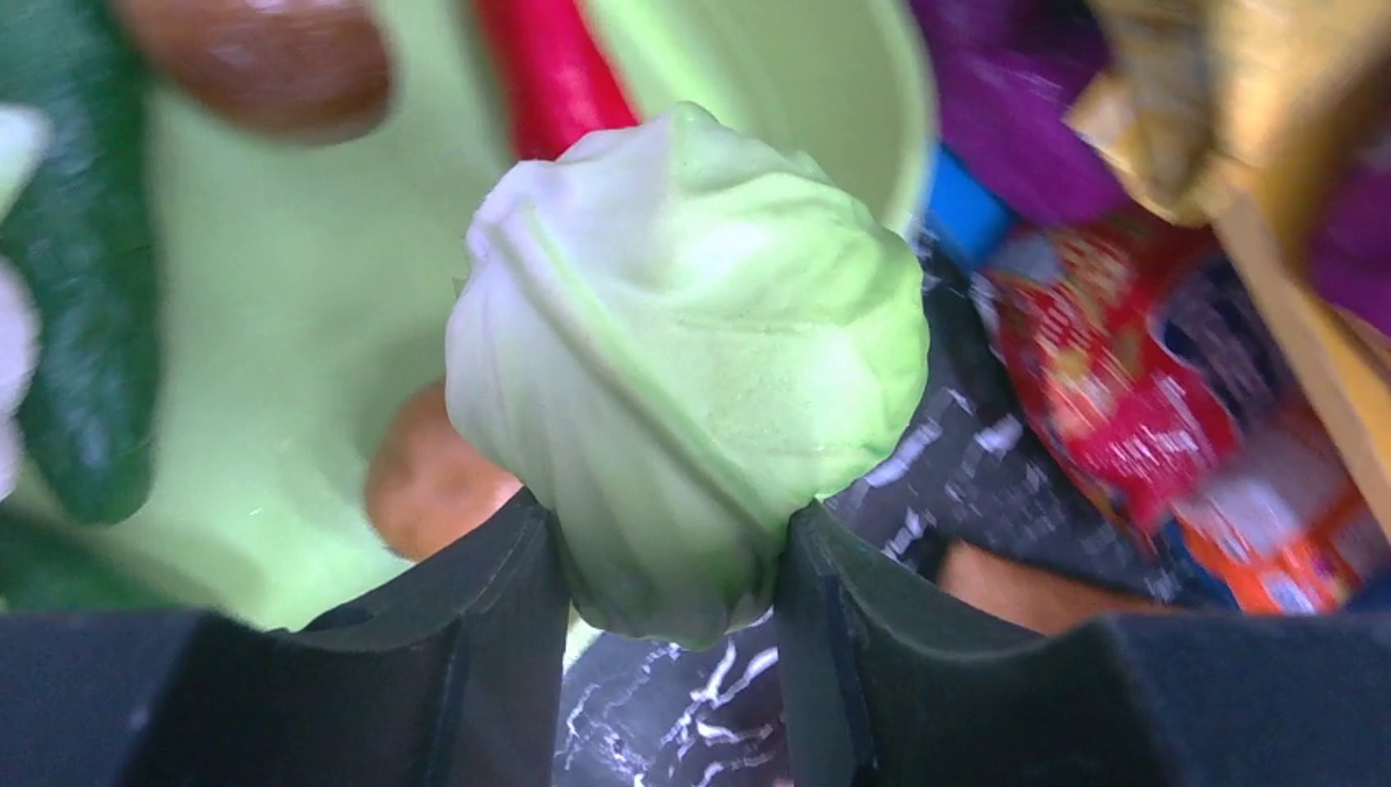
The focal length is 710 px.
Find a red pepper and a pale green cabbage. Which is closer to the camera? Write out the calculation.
Red pepper: at (563, 89), depth ≈ 22.4 cm
Pale green cabbage: at (688, 353), depth ≈ 10.1 cm
Comparison: 10.1 < 22.4
Closer to the camera: pale green cabbage
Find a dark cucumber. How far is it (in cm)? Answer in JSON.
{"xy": [79, 222], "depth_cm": 18.6}
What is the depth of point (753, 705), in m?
0.35
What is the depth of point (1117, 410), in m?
0.34
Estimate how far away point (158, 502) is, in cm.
23.6
